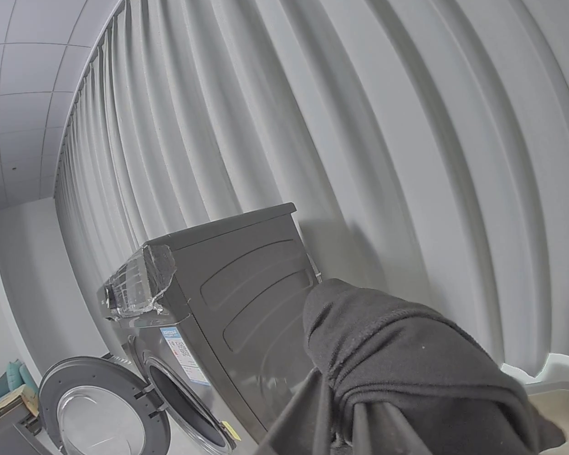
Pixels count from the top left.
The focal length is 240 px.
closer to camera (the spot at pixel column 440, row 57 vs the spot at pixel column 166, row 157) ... spot at pixel column 440, row 57
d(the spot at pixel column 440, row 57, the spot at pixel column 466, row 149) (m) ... 0.261
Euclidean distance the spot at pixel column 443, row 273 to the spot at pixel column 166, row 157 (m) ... 1.313
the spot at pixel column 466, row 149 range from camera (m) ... 0.507
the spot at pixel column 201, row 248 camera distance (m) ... 0.417
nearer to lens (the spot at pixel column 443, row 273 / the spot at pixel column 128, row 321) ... spot at pixel column 128, row 321
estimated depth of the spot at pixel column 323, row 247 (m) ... 0.802
